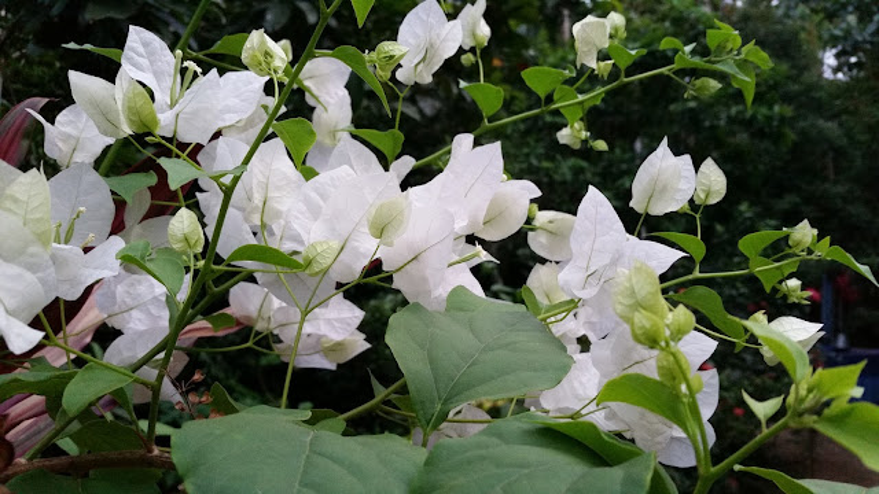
(1) How far off is the white papery bract located at x=72, y=137 from whoever took this picture in centimetres? Leave out the unit.
Solution: 47.5
(2) does the green leaf located at x=471, y=354 sit further than 90 centimeters away from the lens
Write 1 for yes and 0 for no.
Solution: 0
(3) Give the depth of the small green leaflet located at x=264, y=257 relative to the camera. Use centimetres. Leave out the unit.
Solution: 37.7
(4) Estimate the distance between the camera and the green stem located at x=544, y=111. Use centimetres. Leave out the unit.
Solution: 54.4
(5) Depth reading at pixel x=647, y=195 in centimetres? Leave out the unit.
Solution: 48.3
(6) Depth reading at the green flower bud located at x=639, y=294 in centimetres? Leave out the unit.
Solution: 33.1
